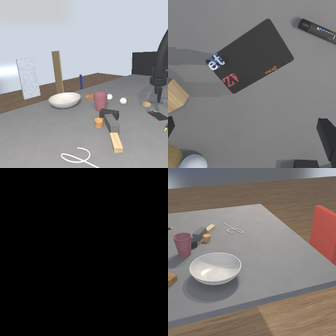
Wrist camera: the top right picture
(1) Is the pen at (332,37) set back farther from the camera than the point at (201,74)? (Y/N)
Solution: N
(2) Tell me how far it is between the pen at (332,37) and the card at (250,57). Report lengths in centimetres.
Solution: approx. 8.6 cm
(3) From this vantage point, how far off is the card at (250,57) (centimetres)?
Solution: approx. 19.6 cm
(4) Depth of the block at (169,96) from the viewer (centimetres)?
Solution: approx. 20.6 cm
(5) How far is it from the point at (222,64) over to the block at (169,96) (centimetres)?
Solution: approx. 7.1 cm
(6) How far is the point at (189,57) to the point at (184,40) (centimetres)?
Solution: approx. 1.9 cm
